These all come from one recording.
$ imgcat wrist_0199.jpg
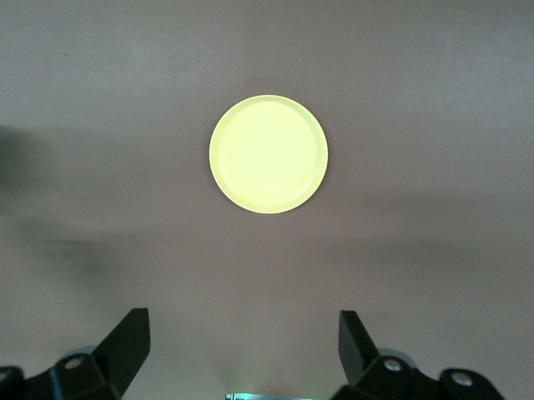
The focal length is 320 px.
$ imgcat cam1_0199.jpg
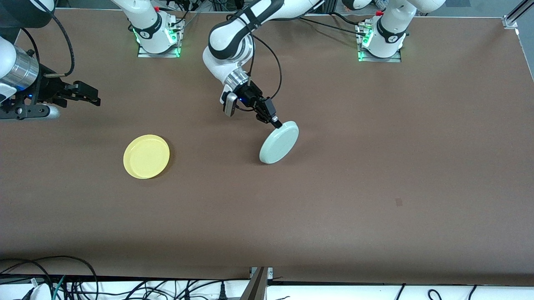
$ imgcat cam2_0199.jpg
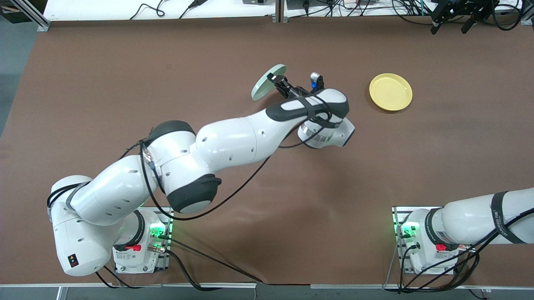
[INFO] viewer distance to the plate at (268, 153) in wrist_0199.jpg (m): 0.518
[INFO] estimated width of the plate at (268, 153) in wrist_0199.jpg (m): 0.188
